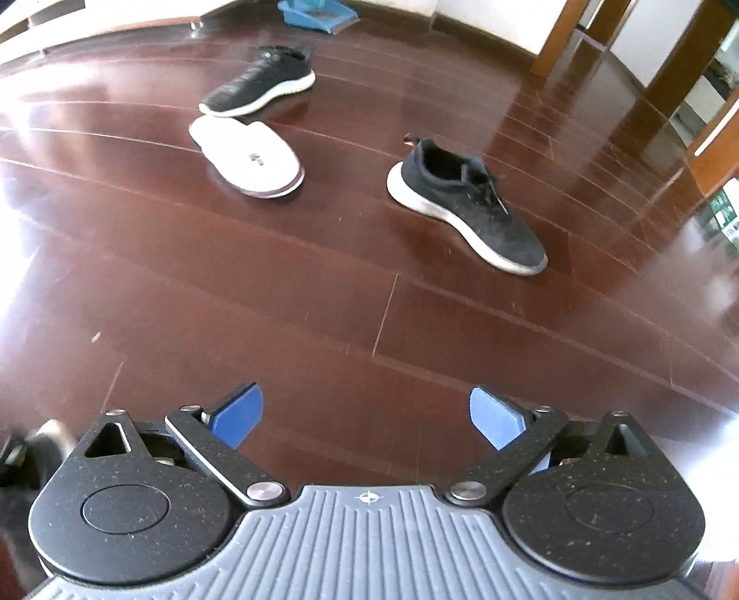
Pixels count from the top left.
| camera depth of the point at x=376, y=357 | 39.9 centimeters |
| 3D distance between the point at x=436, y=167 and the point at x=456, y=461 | 38.4 centimeters |
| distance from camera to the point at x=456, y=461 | 36.3 centimeters |
